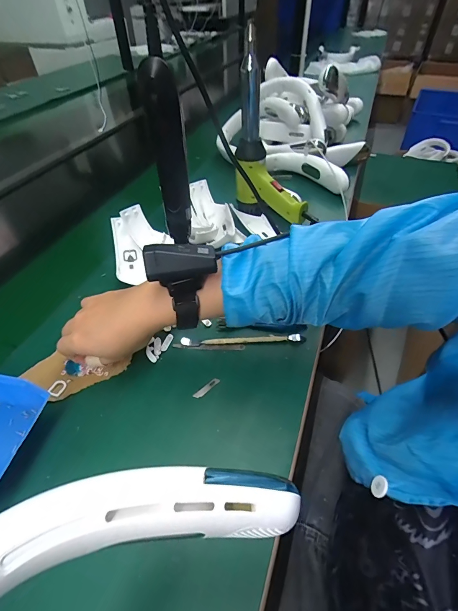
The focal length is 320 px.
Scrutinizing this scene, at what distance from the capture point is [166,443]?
34.3cm

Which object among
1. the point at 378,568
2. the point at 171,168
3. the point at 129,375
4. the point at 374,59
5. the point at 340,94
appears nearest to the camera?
the point at 378,568

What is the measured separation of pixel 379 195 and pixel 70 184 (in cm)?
193.7

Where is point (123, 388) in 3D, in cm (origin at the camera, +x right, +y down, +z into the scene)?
(-13.0, 10.3, 39.6)

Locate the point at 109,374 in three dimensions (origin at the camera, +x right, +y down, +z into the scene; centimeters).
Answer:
(-15.3, 8.8, 40.8)

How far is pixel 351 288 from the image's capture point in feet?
1.03

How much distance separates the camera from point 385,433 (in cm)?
34.8

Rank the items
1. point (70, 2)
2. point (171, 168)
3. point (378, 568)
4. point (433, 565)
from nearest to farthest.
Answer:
point (433, 565) → point (378, 568) → point (171, 168) → point (70, 2)

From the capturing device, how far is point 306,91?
2.220 feet

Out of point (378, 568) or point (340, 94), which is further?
point (340, 94)

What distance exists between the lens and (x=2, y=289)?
52.3cm

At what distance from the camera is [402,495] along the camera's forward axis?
292 millimetres

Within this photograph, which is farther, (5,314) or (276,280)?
(5,314)

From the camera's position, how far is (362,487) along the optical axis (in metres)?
0.35

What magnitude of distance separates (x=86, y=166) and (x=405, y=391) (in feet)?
7.67

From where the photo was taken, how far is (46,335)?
49.8cm

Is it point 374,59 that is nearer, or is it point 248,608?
point 248,608

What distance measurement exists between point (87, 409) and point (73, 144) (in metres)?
2.15

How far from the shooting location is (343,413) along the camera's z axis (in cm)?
49.5

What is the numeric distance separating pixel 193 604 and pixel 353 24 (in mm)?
1911

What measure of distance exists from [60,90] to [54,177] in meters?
0.96

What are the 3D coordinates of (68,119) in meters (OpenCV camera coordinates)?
(-0.939, -1.091, 1.880)

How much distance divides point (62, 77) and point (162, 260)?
1.36 metres
